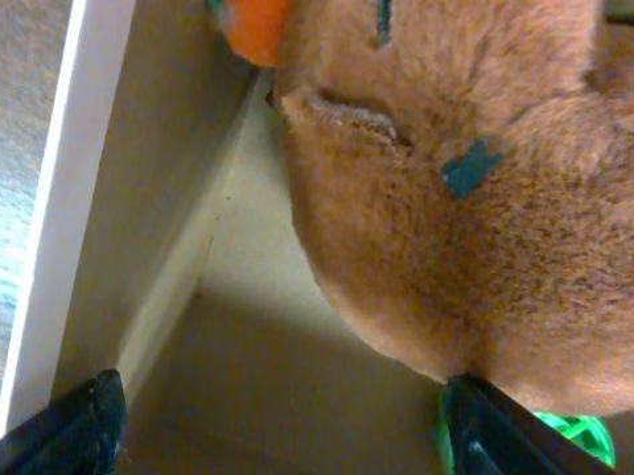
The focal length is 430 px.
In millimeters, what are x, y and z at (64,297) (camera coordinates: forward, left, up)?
(66, 41, -10)

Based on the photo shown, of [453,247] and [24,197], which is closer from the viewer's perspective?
[453,247]

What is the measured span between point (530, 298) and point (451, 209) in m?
0.021

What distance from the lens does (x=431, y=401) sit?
0.172 meters

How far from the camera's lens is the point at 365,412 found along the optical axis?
17.2cm

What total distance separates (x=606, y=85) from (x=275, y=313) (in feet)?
0.410

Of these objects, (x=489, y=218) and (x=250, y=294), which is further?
(x=250, y=294)

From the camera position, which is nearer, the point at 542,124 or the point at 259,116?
the point at 542,124

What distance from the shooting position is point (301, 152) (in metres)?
0.080

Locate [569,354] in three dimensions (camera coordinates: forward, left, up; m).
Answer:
(0.078, -0.043, -0.020)

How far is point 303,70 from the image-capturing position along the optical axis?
0.244 feet

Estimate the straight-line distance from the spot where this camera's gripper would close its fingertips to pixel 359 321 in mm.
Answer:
25

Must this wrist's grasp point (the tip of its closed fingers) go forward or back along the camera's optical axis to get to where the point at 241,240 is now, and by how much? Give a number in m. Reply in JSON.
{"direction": "forward", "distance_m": 0.066}

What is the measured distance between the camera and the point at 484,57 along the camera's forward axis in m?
0.069

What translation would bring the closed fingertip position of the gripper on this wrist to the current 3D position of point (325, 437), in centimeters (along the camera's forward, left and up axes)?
(8.0, -1.3, -4.7)

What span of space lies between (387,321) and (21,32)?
0.564 ft

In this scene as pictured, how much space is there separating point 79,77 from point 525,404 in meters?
0.095

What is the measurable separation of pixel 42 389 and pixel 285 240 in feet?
0.330

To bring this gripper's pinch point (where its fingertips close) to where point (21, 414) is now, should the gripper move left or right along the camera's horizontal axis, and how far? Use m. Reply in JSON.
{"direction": "left", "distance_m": 0.040}

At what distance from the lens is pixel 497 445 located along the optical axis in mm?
77

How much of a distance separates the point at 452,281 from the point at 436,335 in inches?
0.46

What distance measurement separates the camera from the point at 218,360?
17.0 centimetres

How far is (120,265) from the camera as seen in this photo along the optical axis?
0.279 feet

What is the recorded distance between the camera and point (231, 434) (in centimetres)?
17.7

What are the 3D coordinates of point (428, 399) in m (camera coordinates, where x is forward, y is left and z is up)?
(0.172, -0.043, -0.063)
